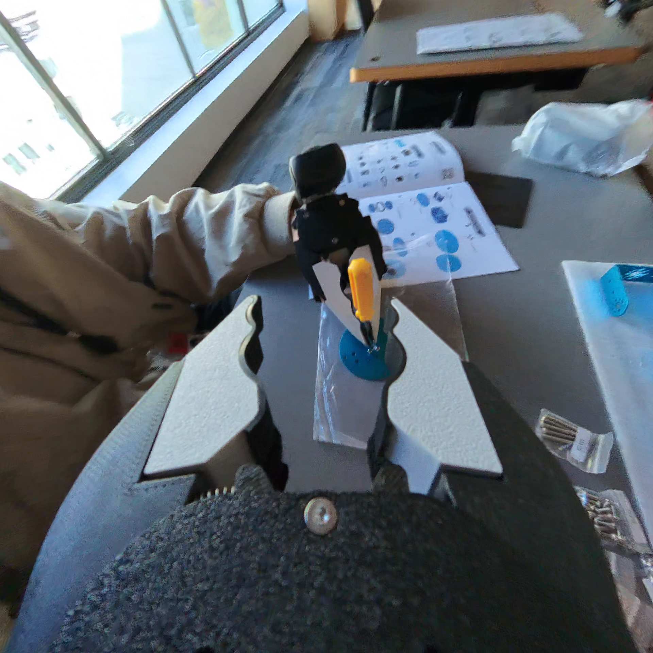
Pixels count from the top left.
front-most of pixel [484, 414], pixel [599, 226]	Pixel [484, 414]
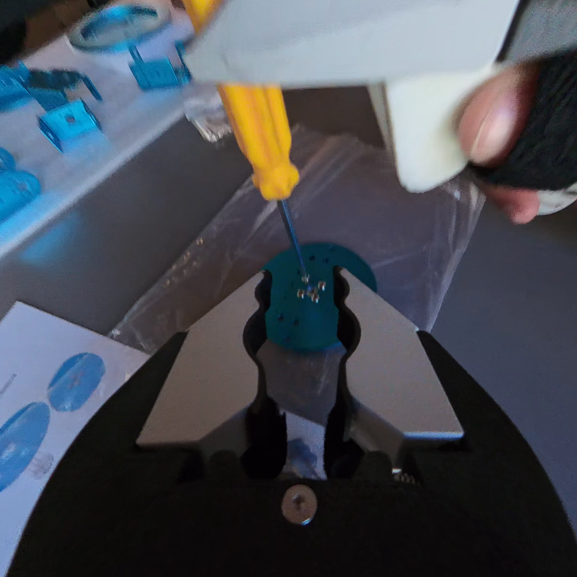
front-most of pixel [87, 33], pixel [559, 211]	Pixel [559, 211]
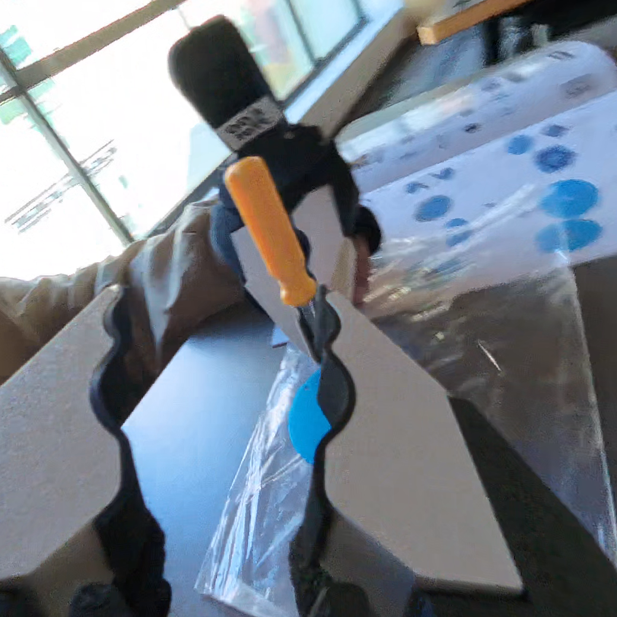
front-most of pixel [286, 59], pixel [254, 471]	Pixel [254, 471]
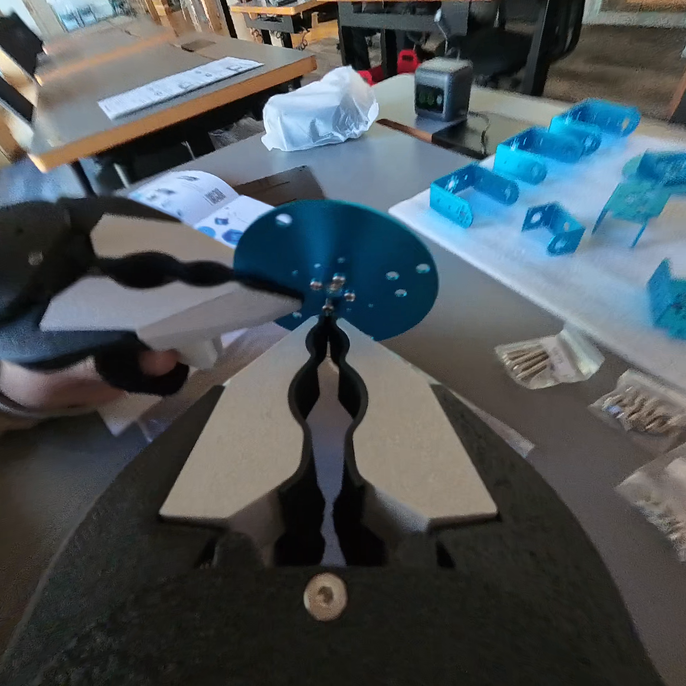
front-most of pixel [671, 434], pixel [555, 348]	Pixel [671, 434]
